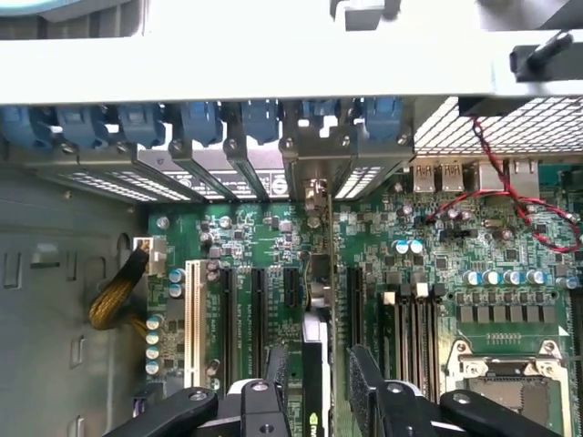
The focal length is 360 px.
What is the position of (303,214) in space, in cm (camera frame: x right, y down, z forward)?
(0.9, -0.6, 23.9)

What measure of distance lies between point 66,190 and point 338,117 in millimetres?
130

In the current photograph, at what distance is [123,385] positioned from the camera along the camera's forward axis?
0.706 feet

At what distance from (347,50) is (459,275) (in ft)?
0.622

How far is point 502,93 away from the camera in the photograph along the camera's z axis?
0.089m

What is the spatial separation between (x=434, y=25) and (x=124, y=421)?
34.1 cm

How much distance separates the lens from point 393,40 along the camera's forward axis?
0.290ft

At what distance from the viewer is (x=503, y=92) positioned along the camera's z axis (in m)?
0.089

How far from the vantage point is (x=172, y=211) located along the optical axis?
0.241 meters

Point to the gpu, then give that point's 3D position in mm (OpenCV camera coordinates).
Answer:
(316, 365), at (11, 61, 153)

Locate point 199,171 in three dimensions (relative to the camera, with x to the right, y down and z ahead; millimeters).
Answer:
(-39, -22, 153)

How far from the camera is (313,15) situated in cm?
26.6

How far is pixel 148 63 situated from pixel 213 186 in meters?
0.104

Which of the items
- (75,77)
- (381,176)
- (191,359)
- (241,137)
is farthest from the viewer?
(191,359)

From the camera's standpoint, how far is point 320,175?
16.0 cm

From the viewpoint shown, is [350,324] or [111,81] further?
[350,324]

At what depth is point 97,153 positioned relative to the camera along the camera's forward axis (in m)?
0.131

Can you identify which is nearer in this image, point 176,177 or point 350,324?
point 176,177
